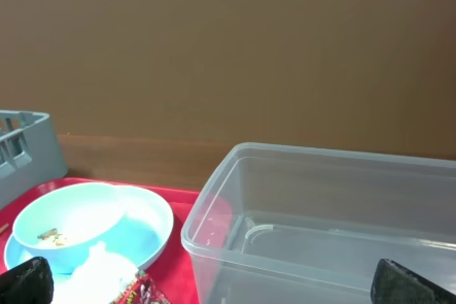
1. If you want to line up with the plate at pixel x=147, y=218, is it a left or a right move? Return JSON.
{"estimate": "left"}
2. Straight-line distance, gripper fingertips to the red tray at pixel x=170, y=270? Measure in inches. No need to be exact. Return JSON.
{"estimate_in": 10}
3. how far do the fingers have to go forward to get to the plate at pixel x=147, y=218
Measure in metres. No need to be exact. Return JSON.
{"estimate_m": 0.27}
